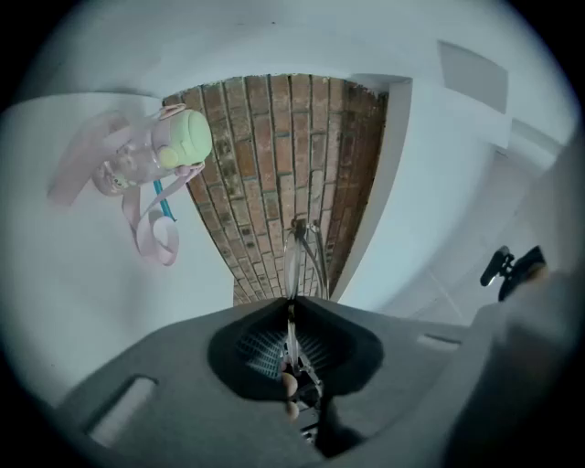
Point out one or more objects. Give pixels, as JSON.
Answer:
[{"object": "lenses", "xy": [303, 250]}]

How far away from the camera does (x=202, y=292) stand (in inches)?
14.83

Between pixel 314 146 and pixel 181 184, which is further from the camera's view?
pixel 314 146

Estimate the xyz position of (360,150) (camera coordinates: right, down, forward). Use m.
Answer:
(0.253, -0.311, 0.446)

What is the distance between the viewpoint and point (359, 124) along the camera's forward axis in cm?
38.4

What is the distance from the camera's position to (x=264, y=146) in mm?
368

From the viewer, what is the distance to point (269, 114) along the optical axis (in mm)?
314

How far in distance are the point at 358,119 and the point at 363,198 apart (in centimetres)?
34.4

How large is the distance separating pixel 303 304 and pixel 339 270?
3.272 ft

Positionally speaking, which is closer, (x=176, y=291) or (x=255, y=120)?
(x=176, y=291)

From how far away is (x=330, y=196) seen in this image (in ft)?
1.811

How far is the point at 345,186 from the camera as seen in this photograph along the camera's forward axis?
1.754 feet

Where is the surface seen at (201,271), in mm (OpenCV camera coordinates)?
(-305, 129, 399)

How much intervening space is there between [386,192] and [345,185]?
16.4 centimetres

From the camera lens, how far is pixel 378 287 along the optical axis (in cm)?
111.6

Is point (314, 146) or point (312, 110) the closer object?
point (312, 110)

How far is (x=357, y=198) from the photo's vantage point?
594mm

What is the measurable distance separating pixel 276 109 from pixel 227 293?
0.725 m
